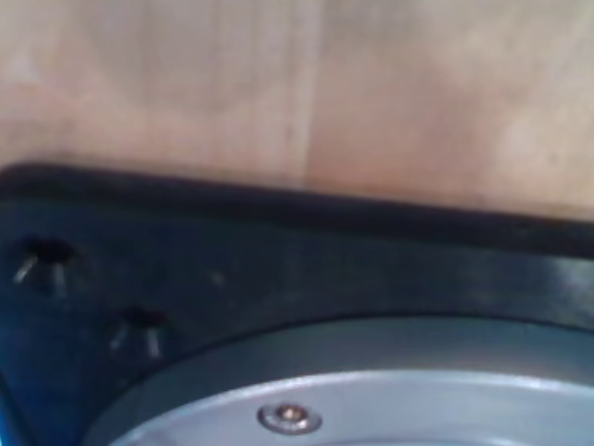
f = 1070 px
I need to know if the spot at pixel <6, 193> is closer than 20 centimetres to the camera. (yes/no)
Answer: Yes
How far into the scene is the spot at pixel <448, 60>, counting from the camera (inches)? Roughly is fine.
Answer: 4 inches
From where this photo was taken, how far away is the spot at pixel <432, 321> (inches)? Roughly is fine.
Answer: 5 inches
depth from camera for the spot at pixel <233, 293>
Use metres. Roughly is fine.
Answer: 0.13 metres
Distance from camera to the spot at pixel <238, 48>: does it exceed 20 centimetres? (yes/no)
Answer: No
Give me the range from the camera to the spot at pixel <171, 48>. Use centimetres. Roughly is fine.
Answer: 11 centimetres
